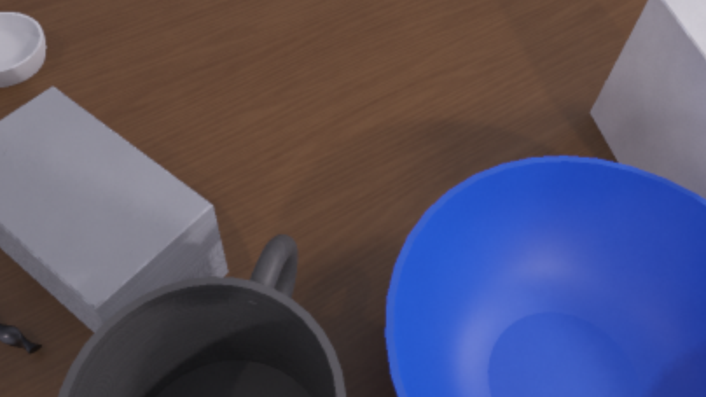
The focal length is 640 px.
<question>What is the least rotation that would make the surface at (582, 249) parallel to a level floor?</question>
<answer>around 46 degrees</answer>
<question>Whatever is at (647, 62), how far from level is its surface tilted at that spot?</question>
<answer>around 90 degrees</answer>
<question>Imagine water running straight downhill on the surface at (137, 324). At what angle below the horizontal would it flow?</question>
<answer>around 90 degrees</answer>
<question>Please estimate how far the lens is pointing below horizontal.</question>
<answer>around 56 degrees</answer>
